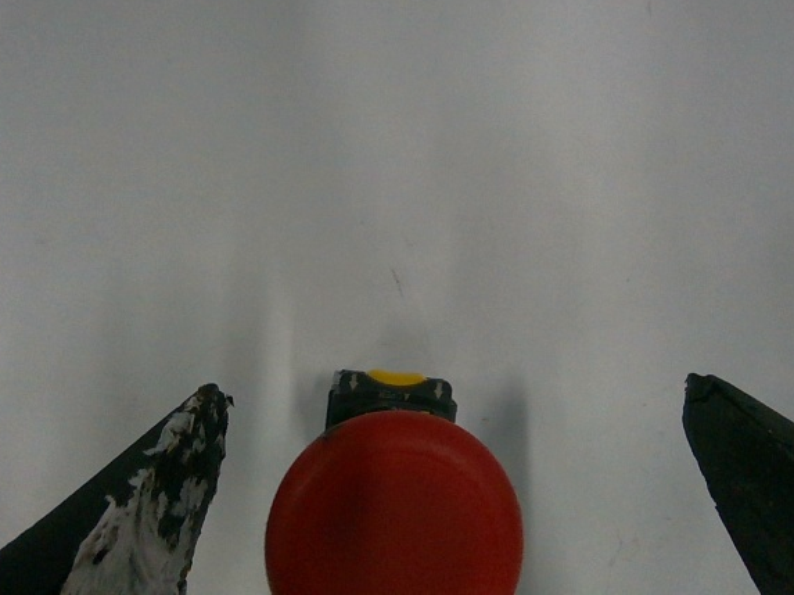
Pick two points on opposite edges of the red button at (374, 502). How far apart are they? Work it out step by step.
Real span ≈ 3.9 cm
Endpoints: (273, 502), (517, 502)
Span in pixels = 517 − 273 = 244 px
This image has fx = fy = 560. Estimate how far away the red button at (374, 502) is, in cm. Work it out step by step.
Depth = focal length × real span / span in pixels = 560 × 3.9 / 244 = 9.0 cm
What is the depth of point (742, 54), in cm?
16.9
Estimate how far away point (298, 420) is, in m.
0.150
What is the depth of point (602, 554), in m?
0.148
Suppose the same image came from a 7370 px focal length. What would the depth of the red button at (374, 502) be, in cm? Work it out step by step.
Depth = focal length × real span / span in pixels = 7370 × 3.9 / 244 = 117.8 cm
